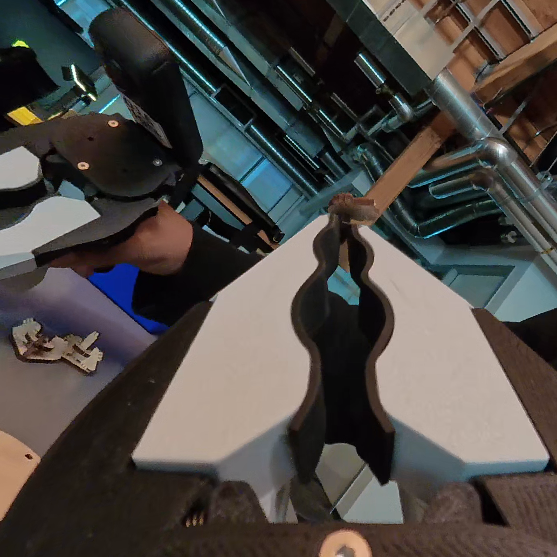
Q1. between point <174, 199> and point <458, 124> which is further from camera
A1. point <458, 124>

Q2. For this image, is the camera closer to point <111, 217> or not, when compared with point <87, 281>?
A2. yes

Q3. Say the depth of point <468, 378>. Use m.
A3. 0.07

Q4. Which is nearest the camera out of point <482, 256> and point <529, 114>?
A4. point <529, 114>

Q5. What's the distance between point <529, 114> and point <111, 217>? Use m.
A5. 3.91

